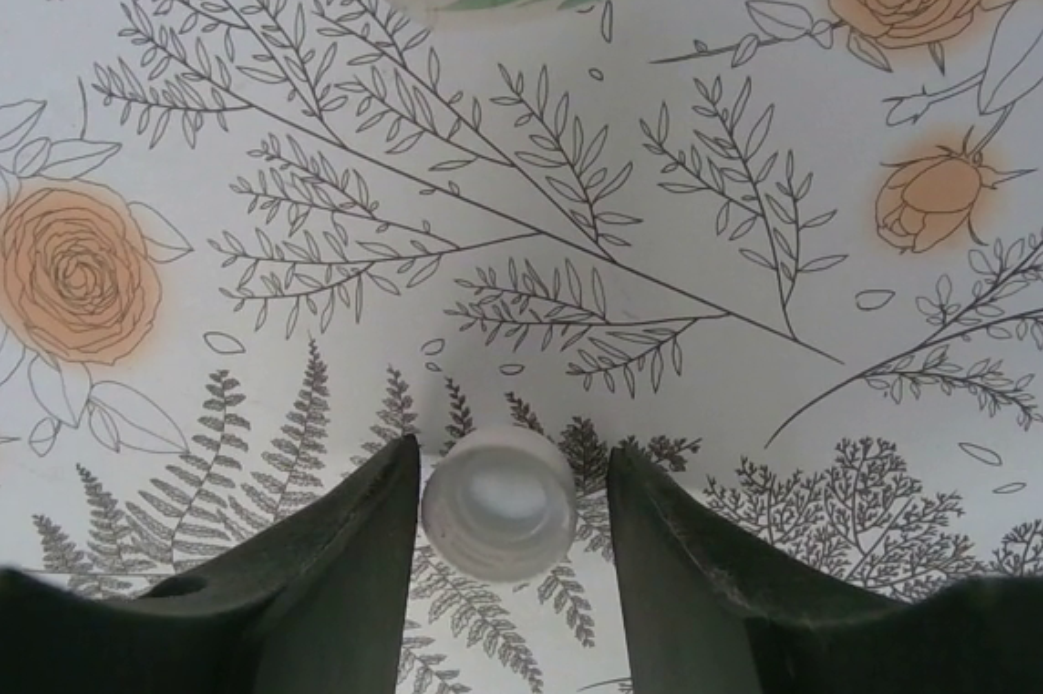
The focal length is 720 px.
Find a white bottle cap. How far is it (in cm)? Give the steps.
Pixel: (500, 514)
Endpoints: (497, 428), (497, 580)
Span in pixels = 580 − 428 = 152 px
Actual span ≈ 3.0 cm
Distance = focal length × actual span ÷ span in pixels = 720 × 3.0 ÷ 152 = 14.2 cm
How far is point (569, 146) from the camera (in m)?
0.136
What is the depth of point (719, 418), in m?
0.146
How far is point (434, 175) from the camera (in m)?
0.141
